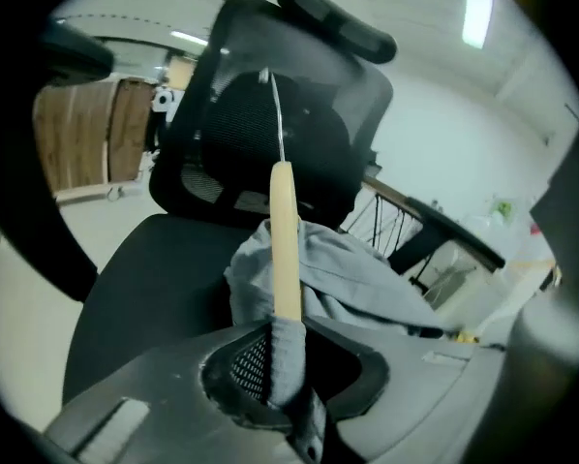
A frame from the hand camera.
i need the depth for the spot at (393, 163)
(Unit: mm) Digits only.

1353

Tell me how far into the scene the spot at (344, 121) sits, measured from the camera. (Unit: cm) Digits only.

30.0

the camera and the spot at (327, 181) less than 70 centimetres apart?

Yep

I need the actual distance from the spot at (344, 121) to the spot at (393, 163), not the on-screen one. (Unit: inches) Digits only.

60.7

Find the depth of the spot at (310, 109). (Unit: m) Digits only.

0.264

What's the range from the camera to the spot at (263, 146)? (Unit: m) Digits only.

0.261

